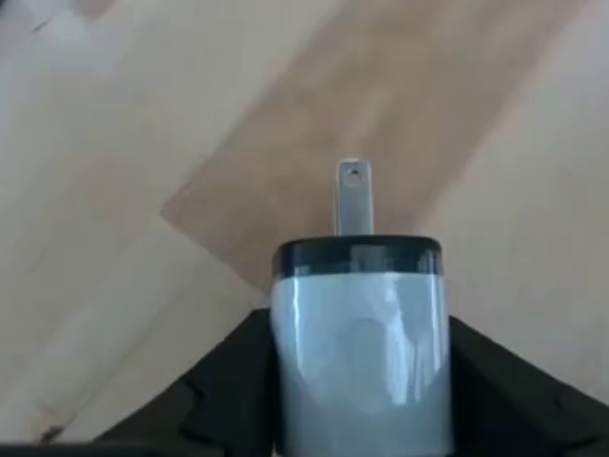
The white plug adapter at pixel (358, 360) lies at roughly 81mm from the camera.
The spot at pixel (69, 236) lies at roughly 116mm from the camera.
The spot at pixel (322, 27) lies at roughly 128mm from the camera.
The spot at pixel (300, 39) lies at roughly 127mm from the camera.
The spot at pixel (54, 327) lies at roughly 111mm from the camera.
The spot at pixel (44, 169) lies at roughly 120mm from the camera.
